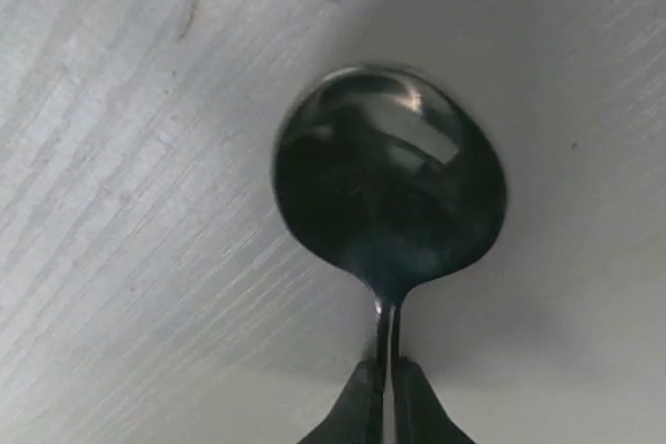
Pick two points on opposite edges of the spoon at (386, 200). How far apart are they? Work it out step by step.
Physical span ≈ 3.6 cm
Opposite edges: (311, 250), (484, 136)
Span in the image = sqrt((484 - 311)^2 + (250 - 136)^2) = 207 px
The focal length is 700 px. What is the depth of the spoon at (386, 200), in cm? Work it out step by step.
Depth = focal length * physical span / span in the image = 700 * 3.6 / 207 = 12.2 cm
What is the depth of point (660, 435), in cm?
16.6
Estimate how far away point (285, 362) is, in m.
0.15
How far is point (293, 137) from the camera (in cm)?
10.8
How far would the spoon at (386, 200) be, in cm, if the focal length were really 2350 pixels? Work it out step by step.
Depth = focal length * physical span / span in the image = 2350 * 3.6 / 207 = 40.9 cm
